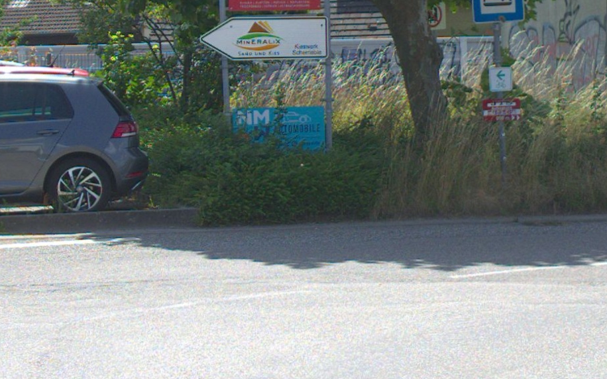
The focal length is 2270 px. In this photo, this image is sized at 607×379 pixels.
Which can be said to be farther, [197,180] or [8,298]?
[197,180]

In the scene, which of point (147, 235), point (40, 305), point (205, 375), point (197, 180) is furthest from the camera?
point (197, 180)

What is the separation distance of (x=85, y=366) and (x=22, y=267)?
6.68 meters

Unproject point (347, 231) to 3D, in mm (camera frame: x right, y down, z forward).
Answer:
(429, 410, 22180)

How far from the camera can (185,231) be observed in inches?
868

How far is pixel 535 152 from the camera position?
25.0m

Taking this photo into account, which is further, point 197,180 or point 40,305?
point 197,180

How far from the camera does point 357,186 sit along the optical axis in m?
22.9

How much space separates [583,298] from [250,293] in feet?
8.17

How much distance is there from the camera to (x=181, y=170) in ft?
79.2

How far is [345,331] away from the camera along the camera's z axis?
14314 mm

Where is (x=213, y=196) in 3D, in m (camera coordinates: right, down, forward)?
(-0.90, 0.07, 22.75)

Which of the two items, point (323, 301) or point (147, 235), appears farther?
point (147, 235)

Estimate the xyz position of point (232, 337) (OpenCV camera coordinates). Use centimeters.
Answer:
(-43, 91, 1399)

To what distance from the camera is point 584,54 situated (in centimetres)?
3487

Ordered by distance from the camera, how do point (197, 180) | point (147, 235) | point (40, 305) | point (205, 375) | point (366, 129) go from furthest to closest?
point (366, 129)
point (197, 180)
point (147, 235)
point (40, 305)
point (205, 375)

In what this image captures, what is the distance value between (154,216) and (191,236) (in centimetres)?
51

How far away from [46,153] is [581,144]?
5.95 m

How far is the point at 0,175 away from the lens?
2226 cm

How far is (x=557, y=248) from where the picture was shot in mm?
20756

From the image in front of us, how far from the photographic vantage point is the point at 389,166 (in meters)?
23.6

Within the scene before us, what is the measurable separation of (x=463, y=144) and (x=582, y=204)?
140cm

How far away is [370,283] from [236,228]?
449 cm
